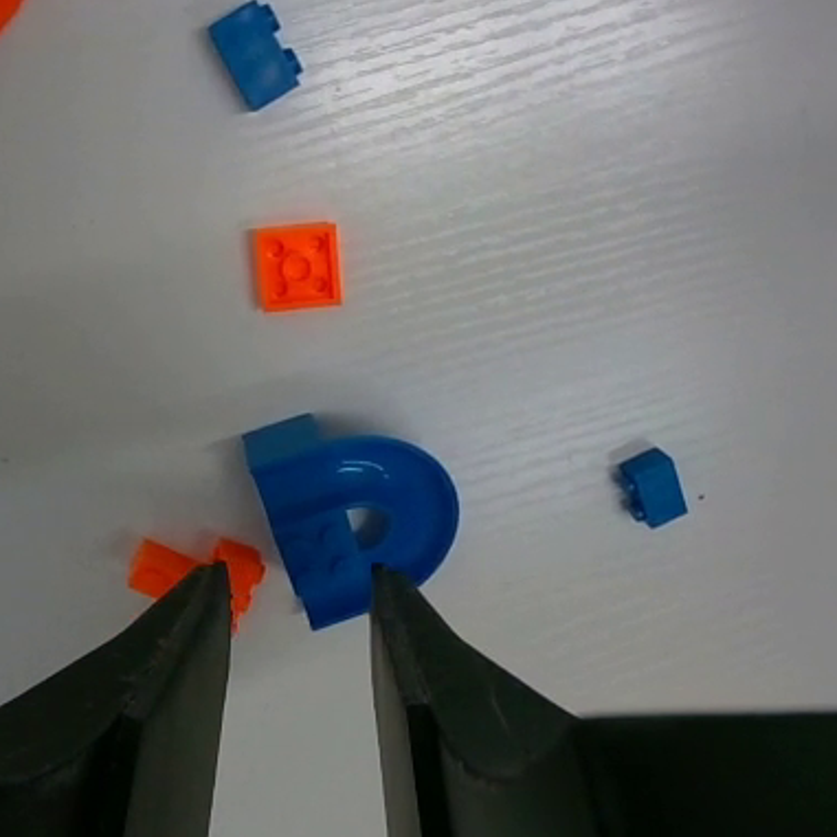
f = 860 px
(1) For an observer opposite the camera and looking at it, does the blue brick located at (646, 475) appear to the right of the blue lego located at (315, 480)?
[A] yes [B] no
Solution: [B] no
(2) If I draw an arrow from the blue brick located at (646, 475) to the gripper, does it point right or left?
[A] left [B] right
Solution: [A] left
